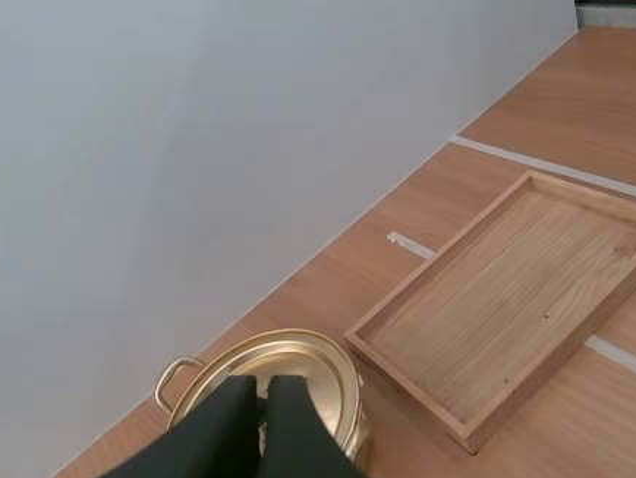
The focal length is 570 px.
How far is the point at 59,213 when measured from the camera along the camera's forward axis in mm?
495

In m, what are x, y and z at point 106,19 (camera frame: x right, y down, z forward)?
(-0.169, -0.175, 0.459)

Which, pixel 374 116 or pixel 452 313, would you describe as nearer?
pixel 452 313

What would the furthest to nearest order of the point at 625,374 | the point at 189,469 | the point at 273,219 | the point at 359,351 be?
the point at 273,219 → the point at 359,351 → the point at 625,374 → the point at 189,469

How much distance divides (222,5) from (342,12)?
0.429 feet

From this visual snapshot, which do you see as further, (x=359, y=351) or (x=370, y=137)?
(x=370, y=137)

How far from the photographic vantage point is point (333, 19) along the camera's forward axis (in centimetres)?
57.3

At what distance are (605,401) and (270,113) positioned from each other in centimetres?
39.1

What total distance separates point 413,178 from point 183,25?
328mm

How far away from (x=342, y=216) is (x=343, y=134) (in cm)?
9.8

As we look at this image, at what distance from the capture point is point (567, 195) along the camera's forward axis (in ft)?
1.81

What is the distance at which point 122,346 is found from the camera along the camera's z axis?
57.6 cm

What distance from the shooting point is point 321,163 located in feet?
2.07

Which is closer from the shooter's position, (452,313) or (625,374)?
(625,374)

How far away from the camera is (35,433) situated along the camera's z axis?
1.831ft

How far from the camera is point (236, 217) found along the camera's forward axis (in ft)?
1.95

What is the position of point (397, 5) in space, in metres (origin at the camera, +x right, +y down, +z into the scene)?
(0.085, -0.248, 0.610)

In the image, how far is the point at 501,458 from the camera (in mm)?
407

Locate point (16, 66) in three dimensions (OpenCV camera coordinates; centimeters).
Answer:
(-22.9, -13.1, 43.7)

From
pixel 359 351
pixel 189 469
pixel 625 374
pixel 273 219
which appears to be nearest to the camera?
pixel 189 469

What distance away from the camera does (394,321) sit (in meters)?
0.53

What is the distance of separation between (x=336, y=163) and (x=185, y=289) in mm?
215

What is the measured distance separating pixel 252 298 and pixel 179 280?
0.309 feet
